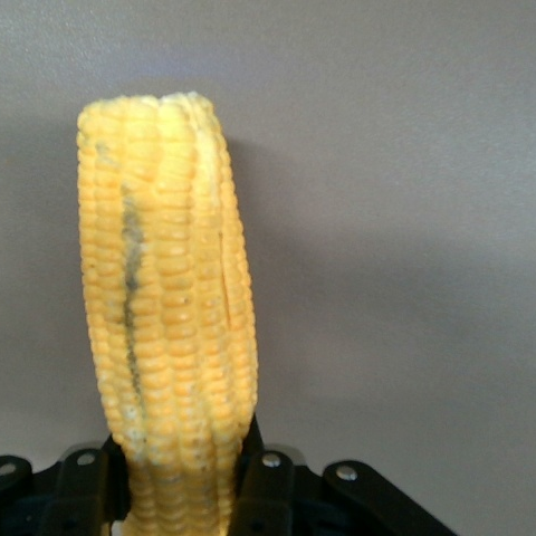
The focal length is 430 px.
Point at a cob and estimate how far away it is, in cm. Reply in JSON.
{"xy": [164, 259], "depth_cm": 11.4}
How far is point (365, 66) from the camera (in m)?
0.15
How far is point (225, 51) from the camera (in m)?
0.15
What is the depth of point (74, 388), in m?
0.18
